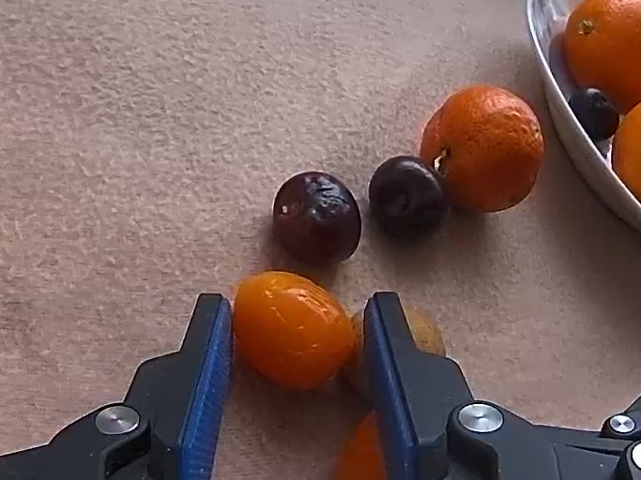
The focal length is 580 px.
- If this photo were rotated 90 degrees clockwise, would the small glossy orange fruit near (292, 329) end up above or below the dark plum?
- above
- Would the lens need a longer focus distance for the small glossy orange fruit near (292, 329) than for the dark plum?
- no
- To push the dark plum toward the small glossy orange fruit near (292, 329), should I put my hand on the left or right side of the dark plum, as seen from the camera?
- right
